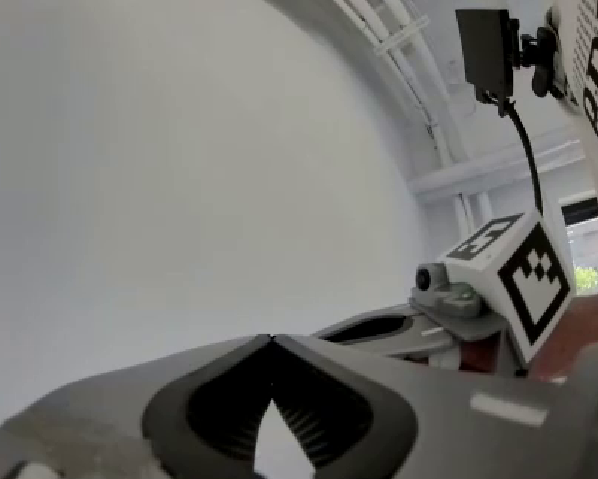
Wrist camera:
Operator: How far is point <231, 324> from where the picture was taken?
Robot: 501 millimetres
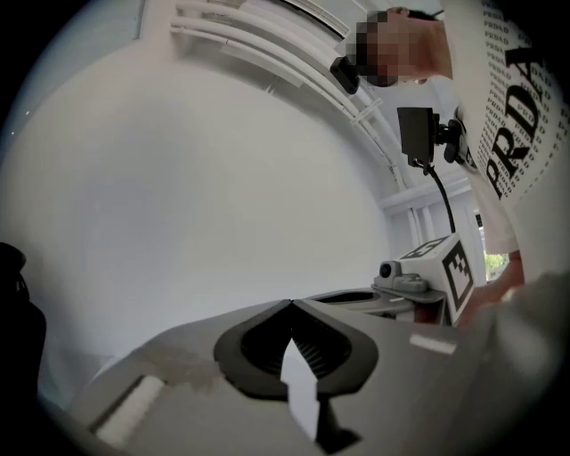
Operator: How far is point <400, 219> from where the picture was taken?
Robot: 1586 millimetres
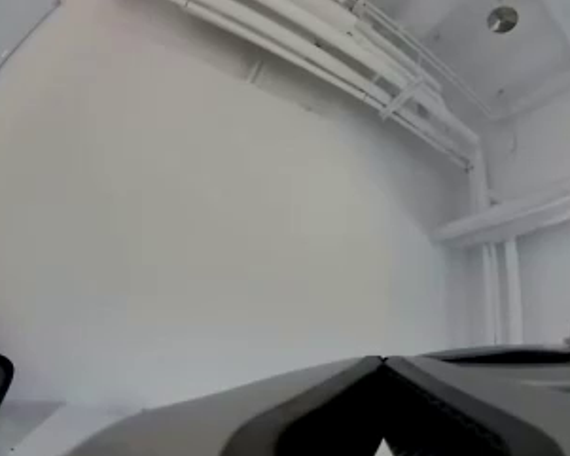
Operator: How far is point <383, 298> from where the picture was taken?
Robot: 1749 millimetres
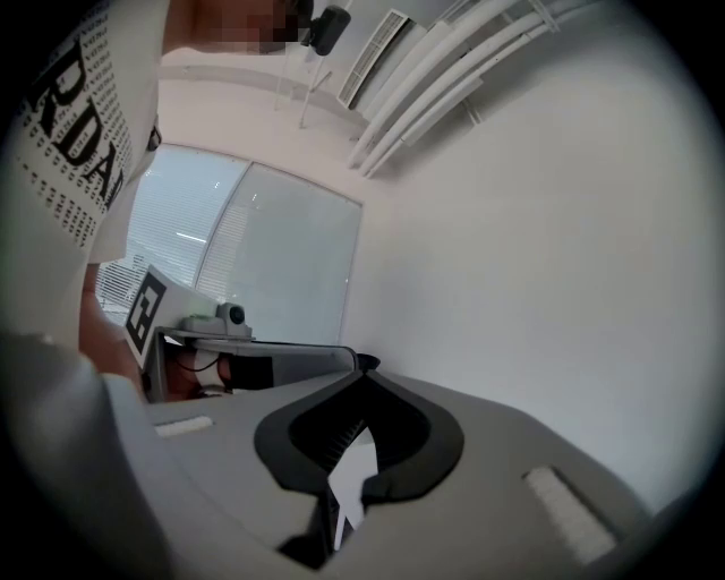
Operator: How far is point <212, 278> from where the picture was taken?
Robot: 932 millimetres
